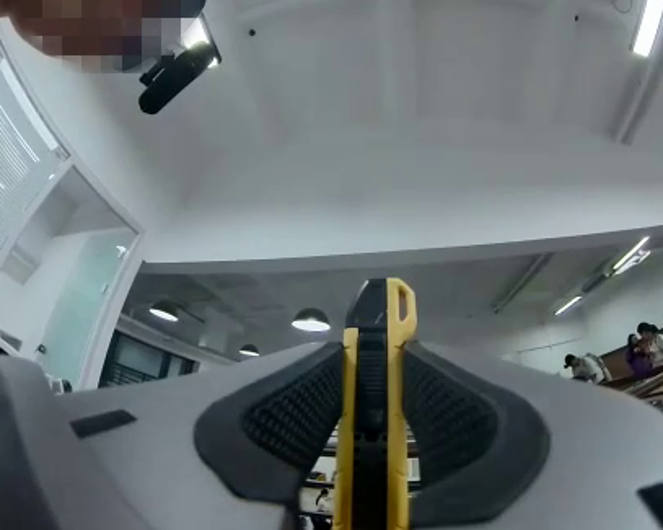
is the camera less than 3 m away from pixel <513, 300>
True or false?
false

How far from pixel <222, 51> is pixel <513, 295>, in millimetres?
6799 mm

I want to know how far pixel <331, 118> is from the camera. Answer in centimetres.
226.9 cm

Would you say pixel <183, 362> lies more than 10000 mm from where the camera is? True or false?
false

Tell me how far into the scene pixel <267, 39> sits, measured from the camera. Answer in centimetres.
163.2 cm

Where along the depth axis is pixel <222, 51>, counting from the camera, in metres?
1.716 m

